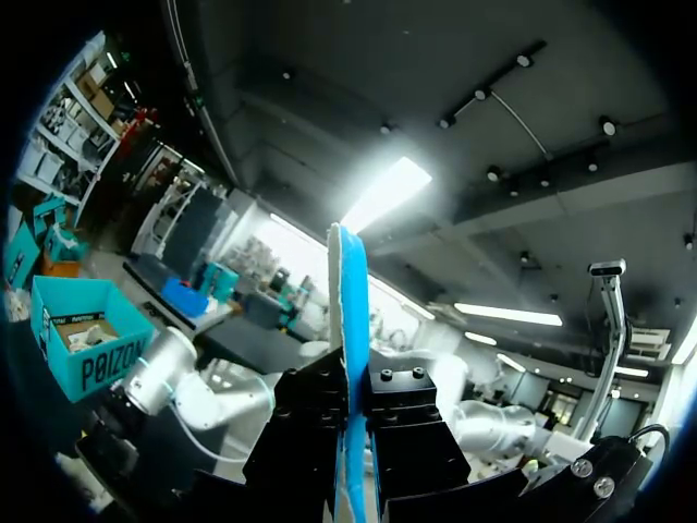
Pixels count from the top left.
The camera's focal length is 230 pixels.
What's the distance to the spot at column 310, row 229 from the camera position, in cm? The depth is 514.9 centimeters.
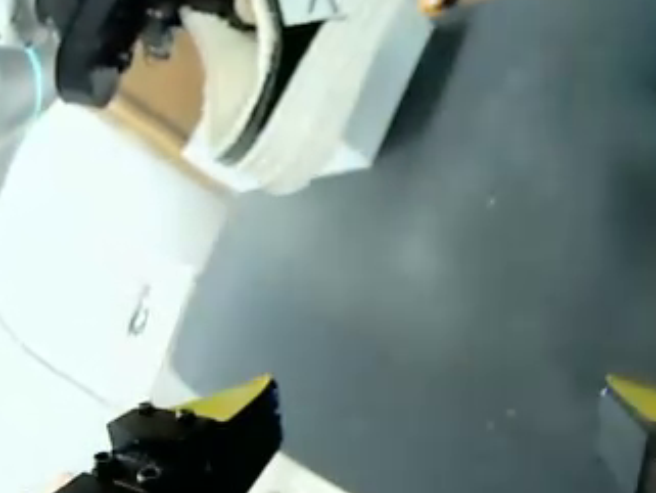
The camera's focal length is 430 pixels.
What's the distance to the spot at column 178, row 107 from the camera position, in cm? The depth is 143.8 centimeters.
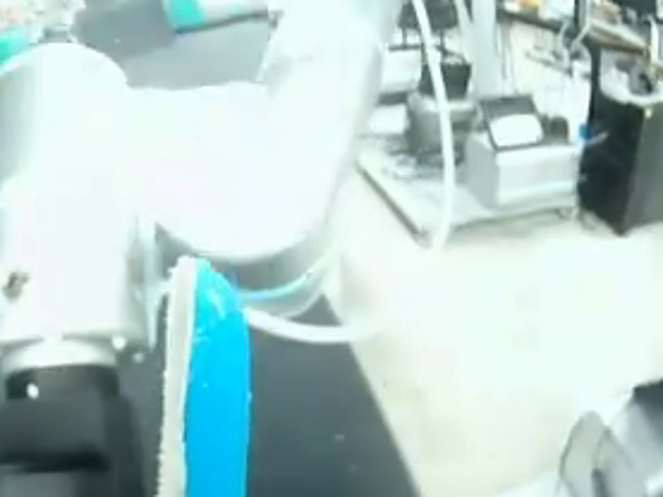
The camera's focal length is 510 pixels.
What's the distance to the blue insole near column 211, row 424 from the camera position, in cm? The depth is 8.5 centimeters.
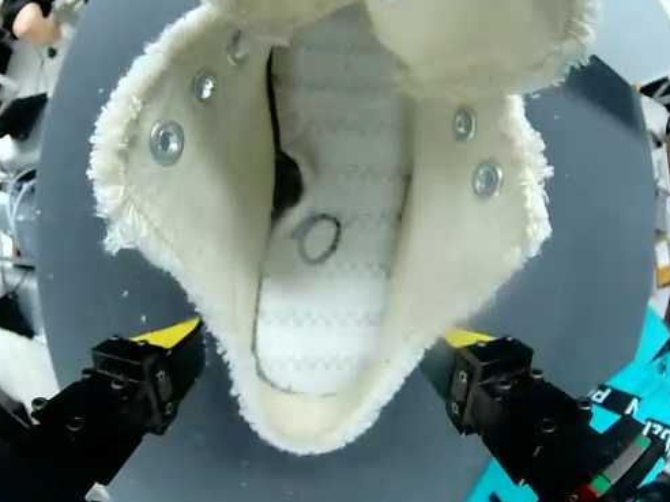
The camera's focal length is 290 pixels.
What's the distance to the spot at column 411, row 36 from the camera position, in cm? The depth is 6.2 centimeters.
